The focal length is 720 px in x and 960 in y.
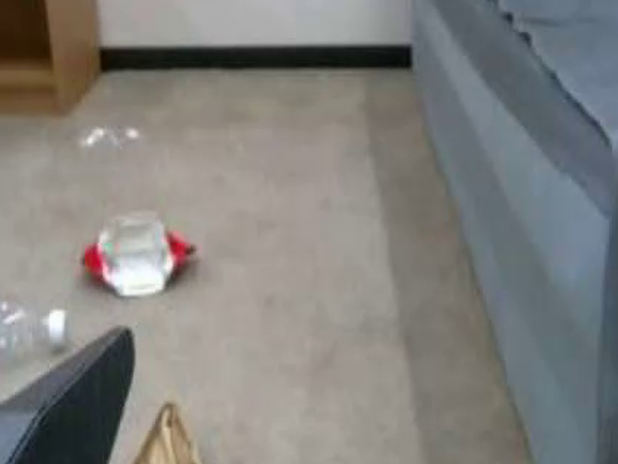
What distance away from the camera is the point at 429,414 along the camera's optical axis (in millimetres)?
799

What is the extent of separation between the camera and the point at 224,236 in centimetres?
116.1

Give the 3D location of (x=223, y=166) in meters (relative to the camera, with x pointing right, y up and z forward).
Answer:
(-0.159, 0.094, 1.399)

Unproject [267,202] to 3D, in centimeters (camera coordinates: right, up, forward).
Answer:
(-6.8, 3.8, 126.0)

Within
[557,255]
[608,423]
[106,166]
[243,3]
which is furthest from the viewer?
[243,3]

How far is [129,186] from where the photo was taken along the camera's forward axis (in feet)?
4.362

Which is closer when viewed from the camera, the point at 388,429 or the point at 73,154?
the point at 388,429

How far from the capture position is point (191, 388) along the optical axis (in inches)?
33.44

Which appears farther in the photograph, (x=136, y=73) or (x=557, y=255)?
(x=136, y=73)

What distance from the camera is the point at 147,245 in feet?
3.369

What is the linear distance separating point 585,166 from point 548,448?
8.43 inches

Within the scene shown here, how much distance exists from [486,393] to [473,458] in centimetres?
9.8

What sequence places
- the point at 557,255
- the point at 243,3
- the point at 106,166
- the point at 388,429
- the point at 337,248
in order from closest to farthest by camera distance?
the point at 557,255 → the point at 388,429 → the point at 337,248 → the point at 106,166 → the point at 243,3

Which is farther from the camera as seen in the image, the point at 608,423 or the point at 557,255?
the point at 557,255

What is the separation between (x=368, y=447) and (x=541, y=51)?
348mm

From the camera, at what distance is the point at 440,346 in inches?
35.54

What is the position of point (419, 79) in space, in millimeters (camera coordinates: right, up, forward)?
(232, 236, 1489)

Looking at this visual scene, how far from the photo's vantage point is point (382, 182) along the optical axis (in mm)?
1330

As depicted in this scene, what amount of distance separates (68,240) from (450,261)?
1.948 feet

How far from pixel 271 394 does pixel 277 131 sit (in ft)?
2.567

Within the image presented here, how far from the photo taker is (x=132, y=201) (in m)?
1.282

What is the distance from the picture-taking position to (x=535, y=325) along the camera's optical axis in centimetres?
65.1

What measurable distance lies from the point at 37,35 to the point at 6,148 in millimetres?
442
